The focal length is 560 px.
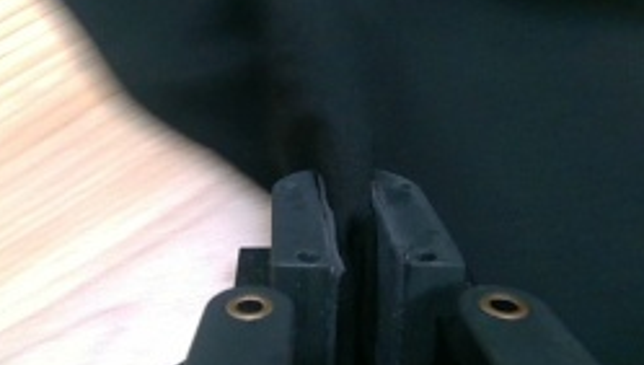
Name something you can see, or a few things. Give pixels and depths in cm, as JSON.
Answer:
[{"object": "trousers", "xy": [559, 97], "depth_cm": 17.1}]

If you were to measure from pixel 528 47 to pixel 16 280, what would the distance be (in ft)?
0.522

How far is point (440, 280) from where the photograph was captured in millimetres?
79

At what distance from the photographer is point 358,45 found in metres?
0.161

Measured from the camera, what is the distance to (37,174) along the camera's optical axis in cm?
14.8

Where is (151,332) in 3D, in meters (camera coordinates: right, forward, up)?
(-0.042, 0.133, -0.036)

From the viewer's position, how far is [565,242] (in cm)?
14.7

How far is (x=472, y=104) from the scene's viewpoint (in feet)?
0.541

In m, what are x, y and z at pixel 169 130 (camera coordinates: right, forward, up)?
(-0.043, 0.156, 0.015)

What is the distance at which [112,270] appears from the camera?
0.138 metres

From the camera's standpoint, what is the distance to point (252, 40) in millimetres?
160

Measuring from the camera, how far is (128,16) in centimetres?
16.8

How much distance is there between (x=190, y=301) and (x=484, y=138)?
91 mm

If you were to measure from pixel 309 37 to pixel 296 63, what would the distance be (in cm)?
1.0

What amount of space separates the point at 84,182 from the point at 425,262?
105 mm
